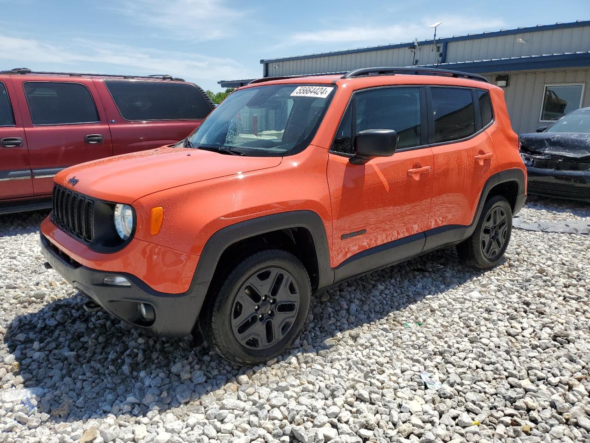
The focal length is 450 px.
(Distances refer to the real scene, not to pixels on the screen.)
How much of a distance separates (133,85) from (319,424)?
5872 millimetres

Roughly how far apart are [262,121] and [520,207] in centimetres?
316

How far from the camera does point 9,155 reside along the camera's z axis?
5.70 metres

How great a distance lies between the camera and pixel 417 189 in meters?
3.65

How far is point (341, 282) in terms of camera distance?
131 inches

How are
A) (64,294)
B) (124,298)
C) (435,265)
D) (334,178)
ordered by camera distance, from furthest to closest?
(435,265) → (64,294) → (334,178) → (124,298)

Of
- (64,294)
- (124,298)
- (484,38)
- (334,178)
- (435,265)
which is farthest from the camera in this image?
(484,38)

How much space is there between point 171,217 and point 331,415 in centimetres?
143

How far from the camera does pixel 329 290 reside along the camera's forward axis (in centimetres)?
421

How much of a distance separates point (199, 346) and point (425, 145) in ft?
7.89

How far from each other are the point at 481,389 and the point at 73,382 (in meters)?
2.55

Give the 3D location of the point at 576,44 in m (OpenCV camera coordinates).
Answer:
(7.72, -4.86, 12.34)

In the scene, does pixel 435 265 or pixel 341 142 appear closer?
pixel 341 142

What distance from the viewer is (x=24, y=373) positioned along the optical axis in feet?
9.53

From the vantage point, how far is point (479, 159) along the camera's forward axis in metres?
4.17

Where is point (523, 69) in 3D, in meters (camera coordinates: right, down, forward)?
(5.93, -3.94, 11.67)

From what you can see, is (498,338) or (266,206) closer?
(266,206)

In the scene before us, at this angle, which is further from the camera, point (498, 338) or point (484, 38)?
point (484, 38)

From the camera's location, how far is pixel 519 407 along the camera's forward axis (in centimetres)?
265

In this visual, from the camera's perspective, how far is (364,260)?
11.1ft

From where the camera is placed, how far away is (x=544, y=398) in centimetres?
273

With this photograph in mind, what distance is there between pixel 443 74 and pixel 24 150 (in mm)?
5156

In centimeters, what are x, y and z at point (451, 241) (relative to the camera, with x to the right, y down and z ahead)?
(146, 19, 419)
